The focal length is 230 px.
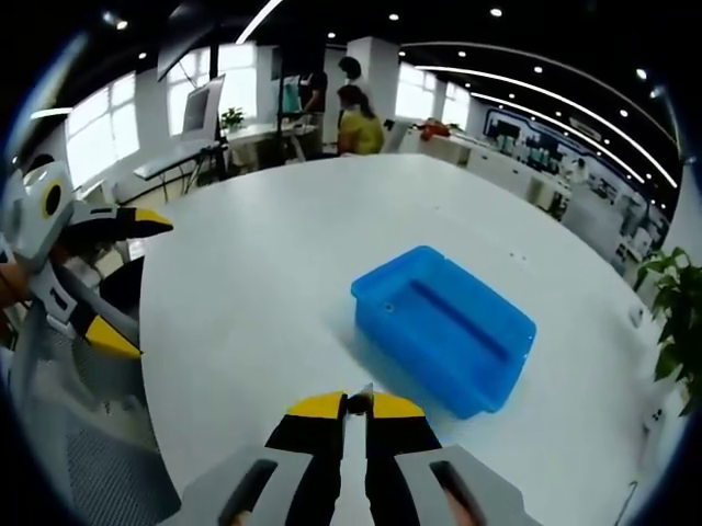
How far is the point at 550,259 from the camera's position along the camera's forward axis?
389mm

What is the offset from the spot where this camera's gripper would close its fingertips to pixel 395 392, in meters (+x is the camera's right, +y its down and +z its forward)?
(0.033, 0.039, 0.062)

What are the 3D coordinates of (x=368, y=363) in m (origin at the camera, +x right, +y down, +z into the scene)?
(0.014, 0.079, 0.209)

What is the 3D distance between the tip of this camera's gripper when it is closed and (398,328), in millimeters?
70

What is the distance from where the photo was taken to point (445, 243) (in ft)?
1.227

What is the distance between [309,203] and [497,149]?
5.205 meters

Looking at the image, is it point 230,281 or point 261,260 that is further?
point 261,260

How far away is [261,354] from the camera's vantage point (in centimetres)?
20.4

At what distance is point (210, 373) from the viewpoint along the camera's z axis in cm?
18.0

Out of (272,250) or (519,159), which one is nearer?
(272,250)

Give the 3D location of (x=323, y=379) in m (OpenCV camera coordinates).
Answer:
(-0.027, 0.089, 0.193)

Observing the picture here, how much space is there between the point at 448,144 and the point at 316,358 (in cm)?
319.4

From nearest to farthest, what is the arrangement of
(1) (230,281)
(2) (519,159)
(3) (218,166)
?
(1) (230,281)
(3) (218,166)
(2) (519,159)

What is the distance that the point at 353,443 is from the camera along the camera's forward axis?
0.152m

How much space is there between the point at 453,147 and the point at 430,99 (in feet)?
9.092

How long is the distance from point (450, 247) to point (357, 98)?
5.365 feet

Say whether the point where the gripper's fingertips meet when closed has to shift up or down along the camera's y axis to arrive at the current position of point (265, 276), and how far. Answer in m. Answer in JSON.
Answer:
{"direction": "up", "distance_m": 0.066}

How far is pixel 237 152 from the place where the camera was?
2335 millimetres

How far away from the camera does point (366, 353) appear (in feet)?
0.710

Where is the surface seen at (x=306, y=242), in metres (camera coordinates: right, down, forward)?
(-0.071, -0.056, 0.346)

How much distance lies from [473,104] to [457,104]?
0.404 m

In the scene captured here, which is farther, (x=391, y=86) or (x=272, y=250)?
(x=391, y=86)

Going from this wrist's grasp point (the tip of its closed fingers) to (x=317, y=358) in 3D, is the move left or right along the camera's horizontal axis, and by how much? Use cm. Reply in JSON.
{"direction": "left", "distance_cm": 3.8}

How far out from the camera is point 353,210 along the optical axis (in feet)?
1.426

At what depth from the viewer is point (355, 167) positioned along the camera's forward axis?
2.240ft

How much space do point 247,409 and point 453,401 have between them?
0.176 metres

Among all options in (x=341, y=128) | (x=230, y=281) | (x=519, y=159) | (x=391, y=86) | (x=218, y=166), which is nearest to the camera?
(x=230, y=281)
